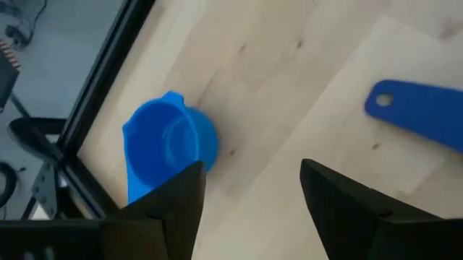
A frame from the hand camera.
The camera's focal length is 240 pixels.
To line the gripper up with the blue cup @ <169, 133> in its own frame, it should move 77 mm left and 28 mm down.
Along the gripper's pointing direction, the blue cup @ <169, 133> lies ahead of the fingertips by 131 mm.
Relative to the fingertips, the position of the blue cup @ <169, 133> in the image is higher.
